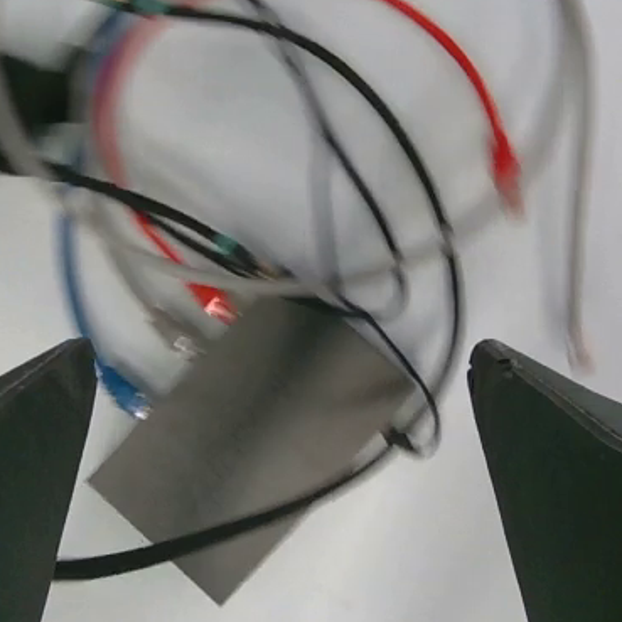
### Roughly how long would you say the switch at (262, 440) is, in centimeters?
15.7 cm end to end.

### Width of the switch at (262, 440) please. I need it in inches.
Maybe 3.6 in.

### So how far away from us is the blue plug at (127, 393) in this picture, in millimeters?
Close to 364 mm.

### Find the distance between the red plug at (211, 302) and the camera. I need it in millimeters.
About 363 mm from the camera.

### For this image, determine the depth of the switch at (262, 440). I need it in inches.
Approximately 13.6 in.

